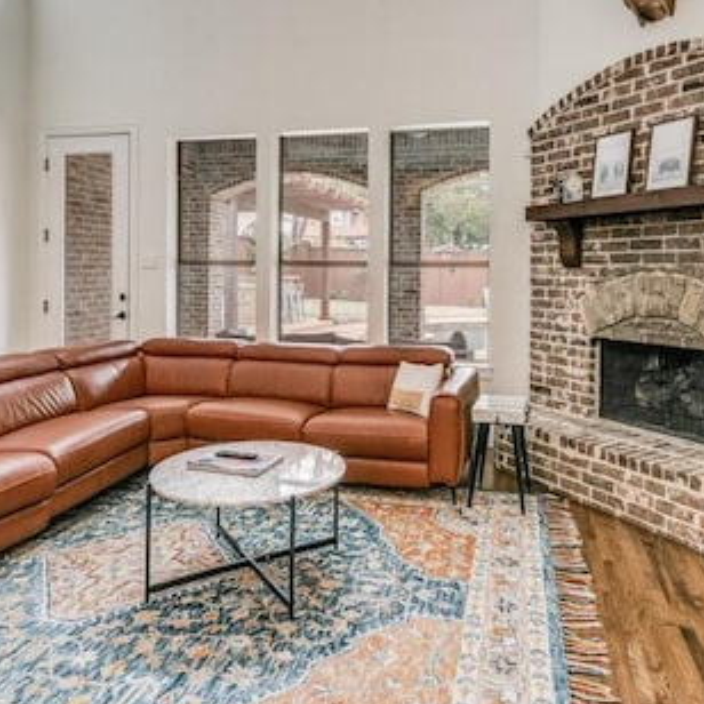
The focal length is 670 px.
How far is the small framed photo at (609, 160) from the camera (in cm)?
381.2
